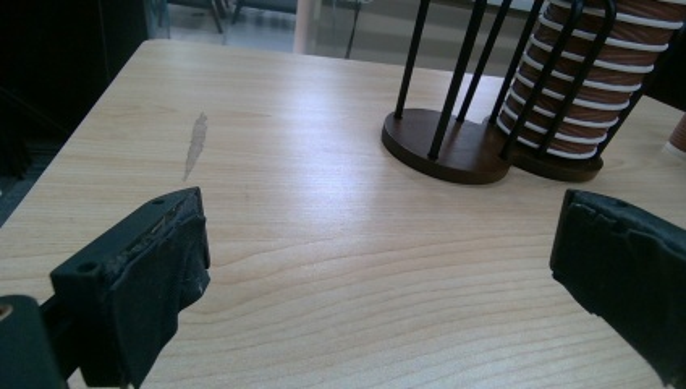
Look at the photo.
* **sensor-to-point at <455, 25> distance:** 156.3 cm
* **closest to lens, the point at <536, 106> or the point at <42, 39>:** the point at <536, 106>
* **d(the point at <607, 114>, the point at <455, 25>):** 150.4 cm
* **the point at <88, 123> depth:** 23.7 cm
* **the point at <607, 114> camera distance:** 26.5 cm
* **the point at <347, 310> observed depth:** 15.2 cm
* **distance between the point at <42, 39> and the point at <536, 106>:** 128.9 cm
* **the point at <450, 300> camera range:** 16.6 cm
